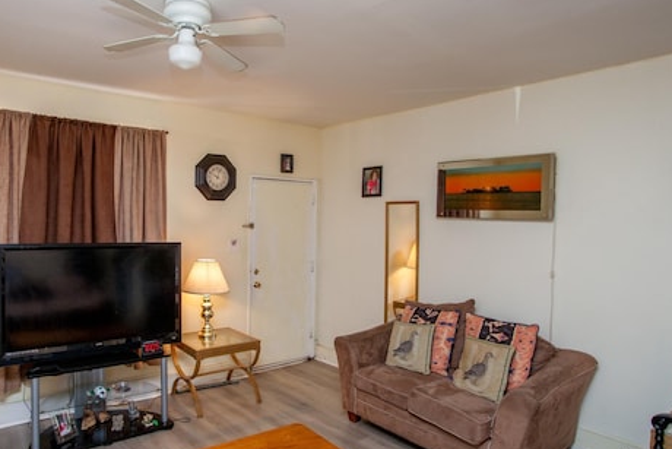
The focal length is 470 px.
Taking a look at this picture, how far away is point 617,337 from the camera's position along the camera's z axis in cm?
320

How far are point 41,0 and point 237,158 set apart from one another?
99.0 inches

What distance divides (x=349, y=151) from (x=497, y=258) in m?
1.95

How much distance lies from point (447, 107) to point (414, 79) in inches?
31.0

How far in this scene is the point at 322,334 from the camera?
5.24 metres

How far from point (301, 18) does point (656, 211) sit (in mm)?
2430

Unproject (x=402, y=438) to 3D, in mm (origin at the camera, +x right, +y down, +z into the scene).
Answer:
(456, 1496, 3313)

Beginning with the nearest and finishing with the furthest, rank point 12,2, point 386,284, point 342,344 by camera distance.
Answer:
point 12,2 < point 342,344 < point 386,284

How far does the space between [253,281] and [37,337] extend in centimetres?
215

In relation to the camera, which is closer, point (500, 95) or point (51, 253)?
point (51, 253)

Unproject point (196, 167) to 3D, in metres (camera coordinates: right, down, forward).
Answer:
(-1.29, -0.52, 4.21)

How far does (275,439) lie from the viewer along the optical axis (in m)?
2.44

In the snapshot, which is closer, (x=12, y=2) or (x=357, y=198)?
(x=12, y=2)

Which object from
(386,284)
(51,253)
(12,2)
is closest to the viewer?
(12,2)

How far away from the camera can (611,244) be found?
3.23 meters

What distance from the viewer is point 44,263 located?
2.88 meters

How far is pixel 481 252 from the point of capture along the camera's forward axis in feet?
12.7

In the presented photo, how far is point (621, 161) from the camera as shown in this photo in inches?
126

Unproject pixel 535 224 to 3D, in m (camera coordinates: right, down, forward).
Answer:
(1.44, 0.00, 3.57)

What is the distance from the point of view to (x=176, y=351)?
396 cm

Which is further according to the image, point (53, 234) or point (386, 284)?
point (386, 284)

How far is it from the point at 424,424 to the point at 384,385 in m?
0.37

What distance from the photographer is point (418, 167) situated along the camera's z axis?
435 cm
